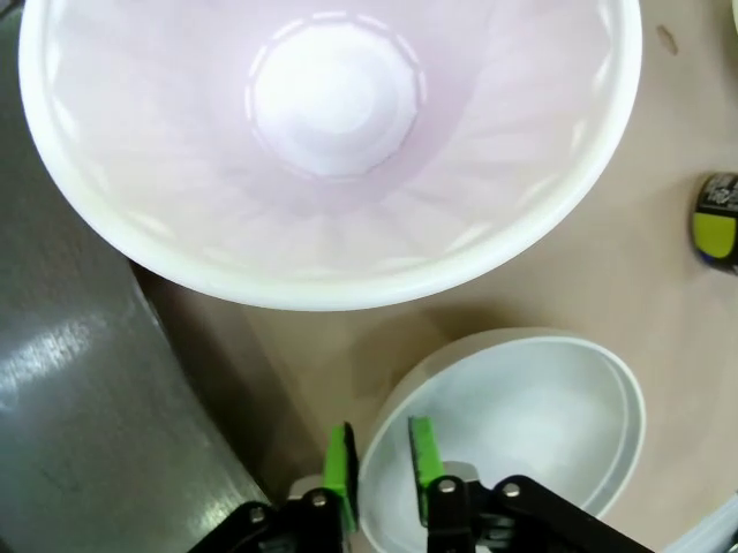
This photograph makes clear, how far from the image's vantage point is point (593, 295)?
17.9 centimetres

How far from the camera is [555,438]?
0.512 ft

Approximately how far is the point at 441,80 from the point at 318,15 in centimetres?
5.1

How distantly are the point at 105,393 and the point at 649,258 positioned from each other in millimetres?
265

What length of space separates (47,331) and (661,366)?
1.040 feet

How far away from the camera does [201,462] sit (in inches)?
6.52

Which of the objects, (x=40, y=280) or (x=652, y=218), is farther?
(x=652, y=218)

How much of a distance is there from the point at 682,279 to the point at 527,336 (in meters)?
0.141

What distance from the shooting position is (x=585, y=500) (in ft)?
0.480

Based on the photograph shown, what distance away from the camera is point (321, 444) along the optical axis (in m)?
0.174

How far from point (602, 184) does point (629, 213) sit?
0.023 m

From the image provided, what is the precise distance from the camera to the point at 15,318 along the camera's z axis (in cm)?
13.5

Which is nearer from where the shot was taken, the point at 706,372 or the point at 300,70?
the point at 300,70

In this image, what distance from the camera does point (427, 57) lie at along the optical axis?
13.2 cm

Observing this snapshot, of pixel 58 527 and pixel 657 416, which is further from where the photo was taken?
pixel 657 416

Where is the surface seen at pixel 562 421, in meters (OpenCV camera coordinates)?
(0.084, 0.056, 0.154)

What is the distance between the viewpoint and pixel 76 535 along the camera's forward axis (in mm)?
164

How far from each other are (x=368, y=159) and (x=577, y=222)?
0.098m

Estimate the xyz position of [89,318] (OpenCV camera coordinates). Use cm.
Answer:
(-10.7, 1.3, 14.1)

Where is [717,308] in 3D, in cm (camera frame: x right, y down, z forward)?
(23.5, 1.5, 20.1)

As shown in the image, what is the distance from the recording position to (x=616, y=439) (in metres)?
0.145
